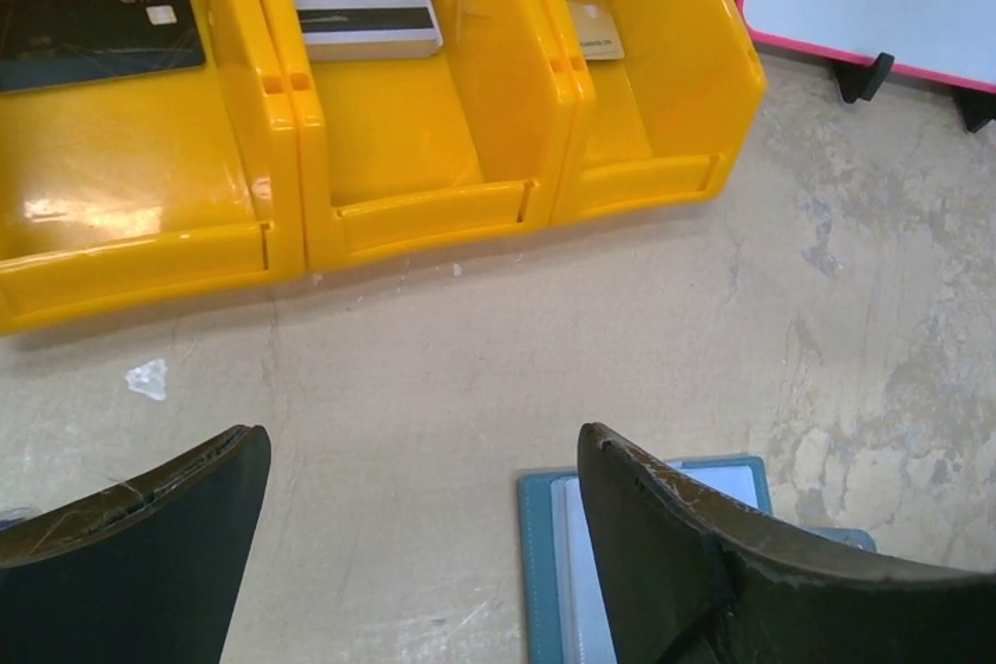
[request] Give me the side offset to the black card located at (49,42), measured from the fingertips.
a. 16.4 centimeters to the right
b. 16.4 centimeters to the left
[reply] b
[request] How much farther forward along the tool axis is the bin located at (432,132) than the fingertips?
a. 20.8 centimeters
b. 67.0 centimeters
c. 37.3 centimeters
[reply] a
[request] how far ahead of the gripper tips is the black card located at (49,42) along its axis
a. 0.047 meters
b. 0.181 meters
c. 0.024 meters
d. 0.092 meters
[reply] b
